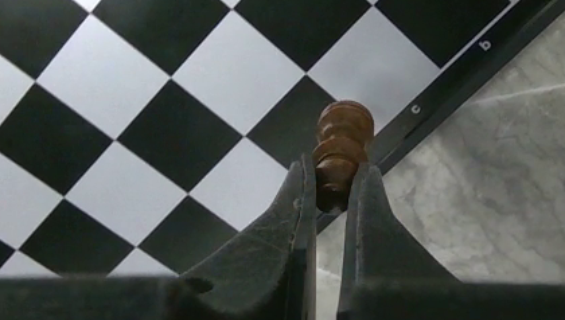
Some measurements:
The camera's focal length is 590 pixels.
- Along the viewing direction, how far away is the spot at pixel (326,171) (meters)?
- 0.132 meters
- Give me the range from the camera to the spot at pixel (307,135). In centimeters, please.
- 20.4 centimeters
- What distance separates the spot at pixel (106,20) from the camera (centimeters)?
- 19.0 centimeters
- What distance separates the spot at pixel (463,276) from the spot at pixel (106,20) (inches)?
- 6.8 inches
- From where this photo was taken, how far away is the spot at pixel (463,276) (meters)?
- 0.248 meters
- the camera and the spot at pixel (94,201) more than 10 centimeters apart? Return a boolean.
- True
